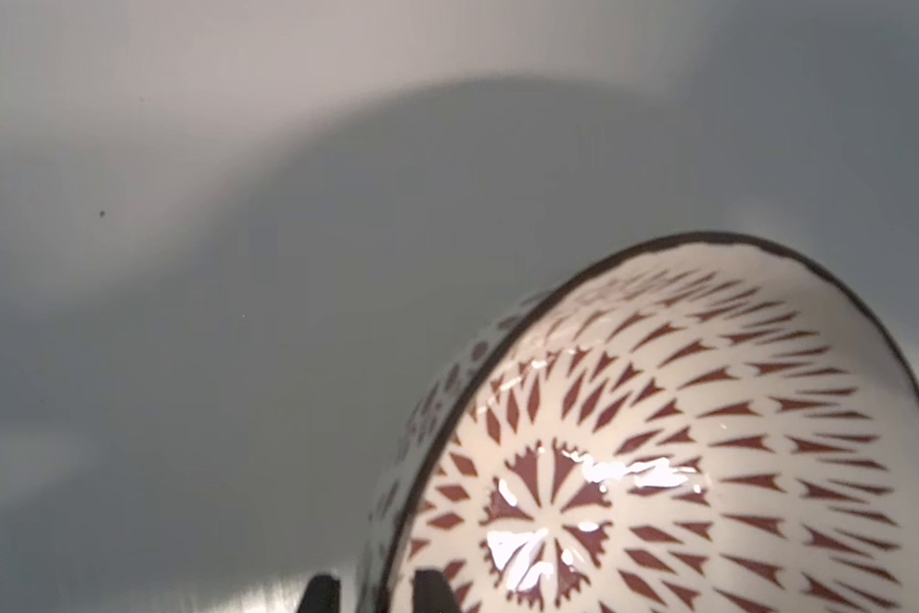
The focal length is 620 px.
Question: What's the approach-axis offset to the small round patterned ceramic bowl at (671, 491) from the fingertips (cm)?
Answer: It's 3.4 centimetres.

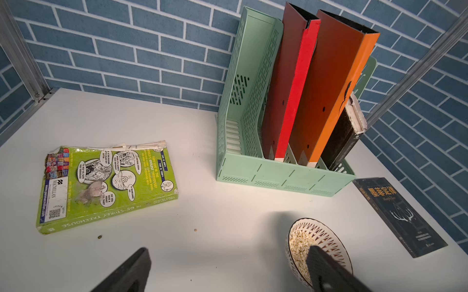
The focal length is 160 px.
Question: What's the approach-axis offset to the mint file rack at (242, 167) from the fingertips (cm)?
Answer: It's 24.2 centimetres.

